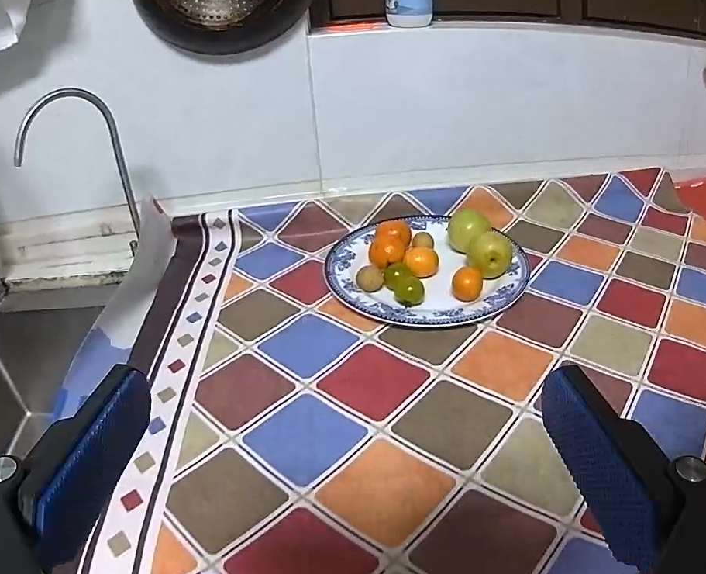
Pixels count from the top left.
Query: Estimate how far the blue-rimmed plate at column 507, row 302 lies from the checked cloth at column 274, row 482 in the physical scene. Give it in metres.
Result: 0.265 m
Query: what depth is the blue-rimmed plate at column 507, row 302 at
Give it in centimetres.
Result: 43.4 cm
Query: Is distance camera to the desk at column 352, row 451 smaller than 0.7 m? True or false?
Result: true
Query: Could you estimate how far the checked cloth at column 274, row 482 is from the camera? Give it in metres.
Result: 0.301 m
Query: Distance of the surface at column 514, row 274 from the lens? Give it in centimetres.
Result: 47.6 cm
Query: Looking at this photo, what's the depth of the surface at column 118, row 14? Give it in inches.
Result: 17.9 in
